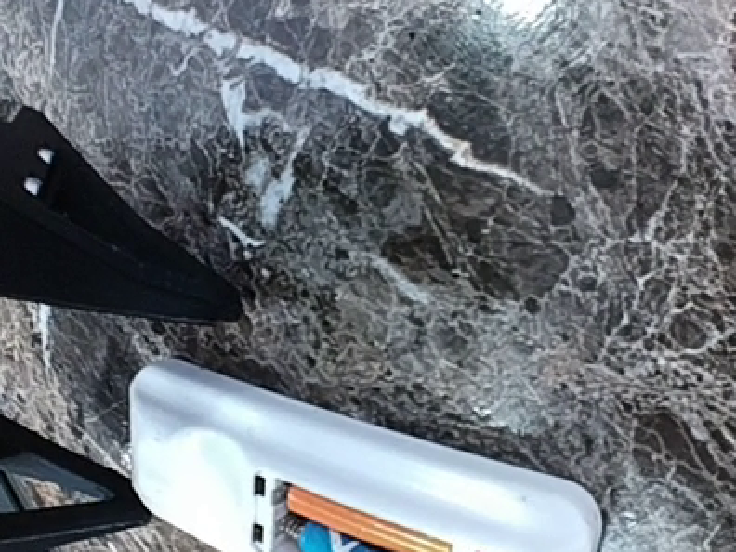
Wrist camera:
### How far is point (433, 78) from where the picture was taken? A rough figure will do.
Close to 14 centimetres.

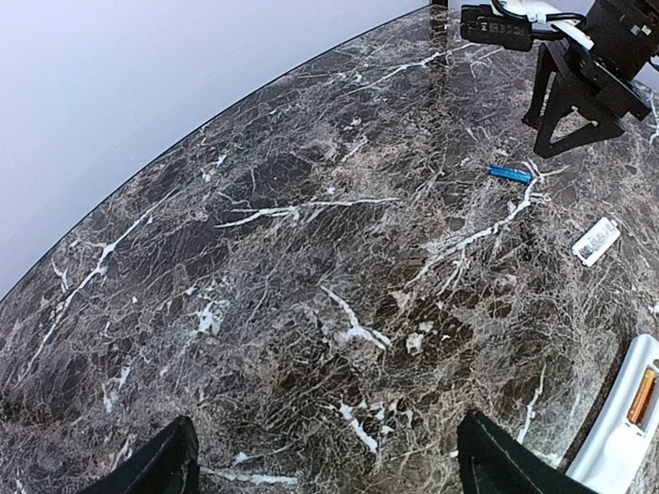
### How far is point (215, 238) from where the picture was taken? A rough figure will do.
Close to 32 centimetres.

